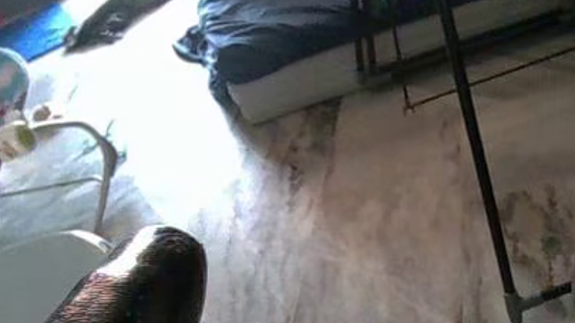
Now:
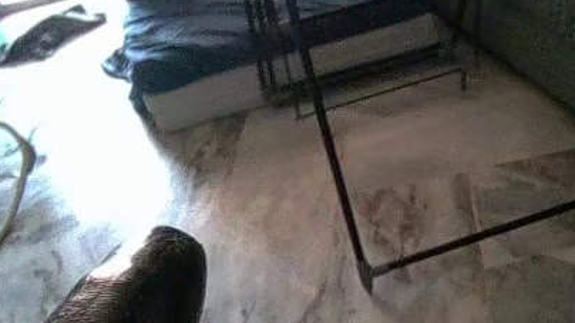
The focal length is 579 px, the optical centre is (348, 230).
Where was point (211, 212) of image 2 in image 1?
[315, 221]
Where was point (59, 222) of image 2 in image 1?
hidden
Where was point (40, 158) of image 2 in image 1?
[121, 156]
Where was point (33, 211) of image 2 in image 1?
[119, 218]
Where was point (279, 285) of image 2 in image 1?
[406, 314]
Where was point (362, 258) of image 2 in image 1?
[512, 289]
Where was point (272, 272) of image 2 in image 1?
[395, 298]
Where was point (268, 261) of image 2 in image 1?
[389, 283]
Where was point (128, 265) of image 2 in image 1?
on the gripper
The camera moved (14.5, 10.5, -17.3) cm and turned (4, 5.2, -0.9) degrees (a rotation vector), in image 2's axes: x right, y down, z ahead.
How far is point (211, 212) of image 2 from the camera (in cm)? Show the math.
In image 1: (315, 221)
Lens distortion: small
Corrected for the turn = (315, 221) rotated by (-4, -5.2, 0.9) degrees = (262, 261)
Shift in x = 262 - 211 = 51 px
Pixels from centre = 262 - 348 = -86 px
Depth = (focal length * move right - pixels from centre * move ahead) / shift = (579 * 14.5 - (-86) * (-17.3)) / 51 = (8395.5 - 1487.8) / 51 = 6907.7 / 51 = 135.4 cm
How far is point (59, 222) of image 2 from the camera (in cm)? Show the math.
In image 1: hidden, so can't triangulate
Estimated depth: about 139.8 cm
